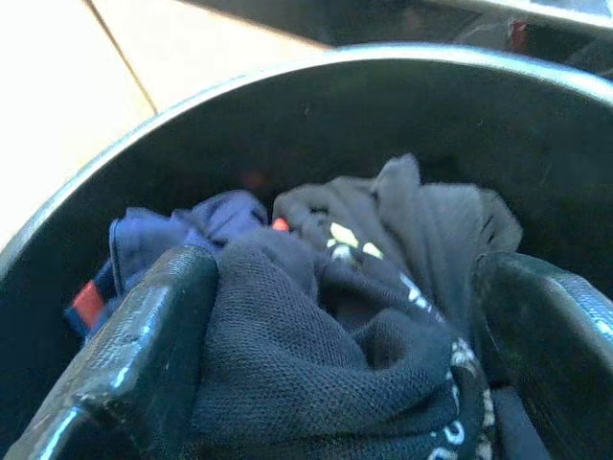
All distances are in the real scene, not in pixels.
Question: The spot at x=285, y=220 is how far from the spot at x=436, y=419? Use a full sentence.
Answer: The Euclidean distance from the spot at x=436, y=419 to the spot at x=285, y=220 measures 141mm.

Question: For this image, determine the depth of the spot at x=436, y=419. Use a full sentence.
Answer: Relative to the camera, the spot at x=436, y=419 sits at a depth of 90mm.

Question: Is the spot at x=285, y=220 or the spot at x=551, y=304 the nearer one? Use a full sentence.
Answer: The nearer to the camera, of the spot at x=285, y=220 and the spot at x=551, y=304, is the spot at x=551, y=304.

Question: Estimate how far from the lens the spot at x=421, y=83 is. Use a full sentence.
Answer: The distance from the camera to the spot at x=421, y=83 comes out to 204mm.

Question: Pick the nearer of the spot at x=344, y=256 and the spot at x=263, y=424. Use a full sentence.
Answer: Checking the spot at x=344, y=256 against the spot at x=263, y=424, the one with less depth is the spot at x=263, y=424.

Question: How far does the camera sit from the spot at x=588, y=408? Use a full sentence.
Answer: The estimated depth of the spot at x=588, y=408 from the camera is 63mm.

